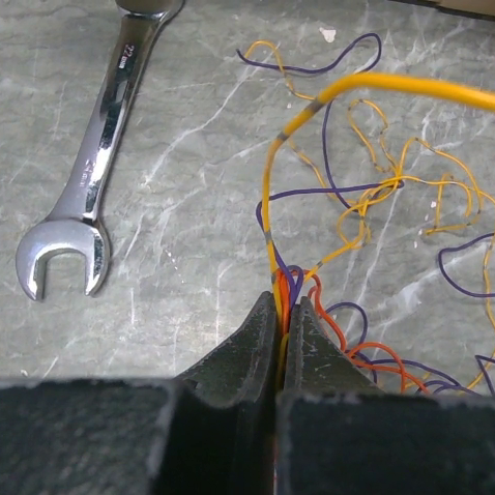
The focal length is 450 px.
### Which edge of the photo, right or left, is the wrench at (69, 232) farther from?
right

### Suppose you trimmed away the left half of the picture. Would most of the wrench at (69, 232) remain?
no

